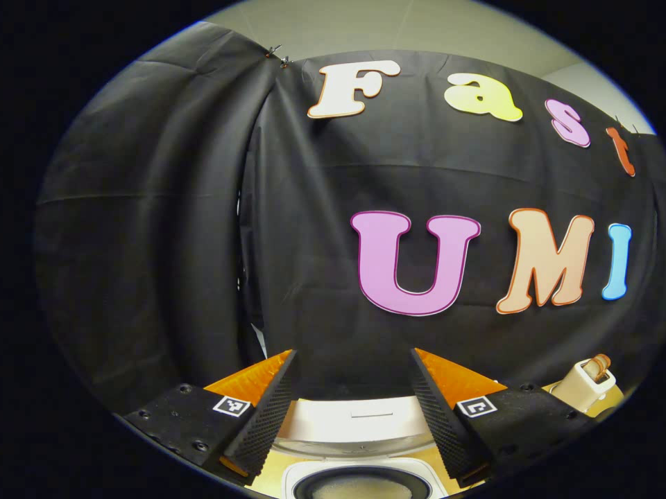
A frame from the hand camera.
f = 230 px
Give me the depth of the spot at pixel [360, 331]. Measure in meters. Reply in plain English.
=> It's roughly 0.527 m from the lens.
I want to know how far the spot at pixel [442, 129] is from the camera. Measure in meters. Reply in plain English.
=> The spot at pixel [442, 129] sits about 0.416 m away.
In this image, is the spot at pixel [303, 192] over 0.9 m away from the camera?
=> Nope.
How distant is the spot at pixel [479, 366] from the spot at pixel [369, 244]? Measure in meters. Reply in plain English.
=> Best guess: 0.515 m.
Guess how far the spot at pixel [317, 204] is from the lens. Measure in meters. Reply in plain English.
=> The spot at pixel [317, 204] sits about 0.542 m away.
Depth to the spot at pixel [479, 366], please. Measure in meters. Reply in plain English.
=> 0.442 m.
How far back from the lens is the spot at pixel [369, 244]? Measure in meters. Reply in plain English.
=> Roughly 0.520 m from the viewpoint.
